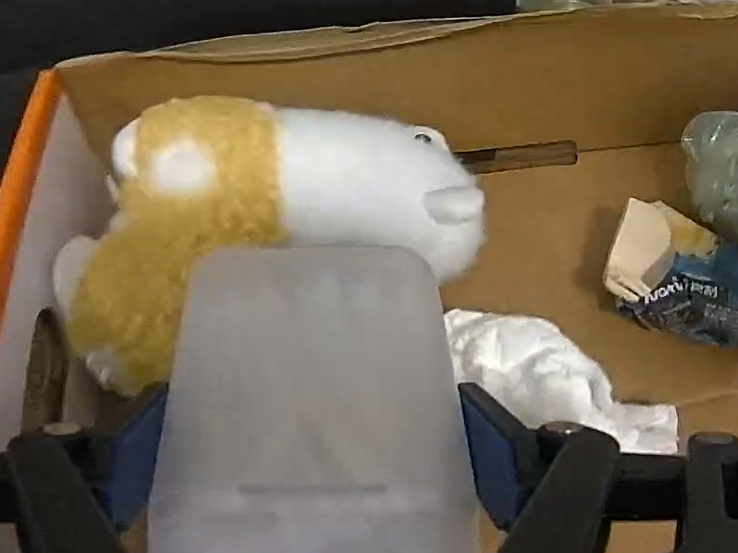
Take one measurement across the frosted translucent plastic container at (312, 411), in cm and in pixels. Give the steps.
Real size ~ 5.6 cm
Edges: (164, 423), (461, 423)
Size in pixels = 461 - 164 = 297 px
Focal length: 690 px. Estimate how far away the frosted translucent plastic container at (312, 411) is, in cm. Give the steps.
Depth = focal length * real size / size in pixels = 690 * 5.6 / 297 = 13.0 cm
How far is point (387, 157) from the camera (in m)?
0.209
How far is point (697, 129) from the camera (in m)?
0.223
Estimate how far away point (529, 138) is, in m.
0.258
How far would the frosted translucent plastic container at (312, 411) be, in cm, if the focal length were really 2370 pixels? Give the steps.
Depth = focal length * real size / size in pixels = 2370 * 5.6 / 297 = 44.7 cm
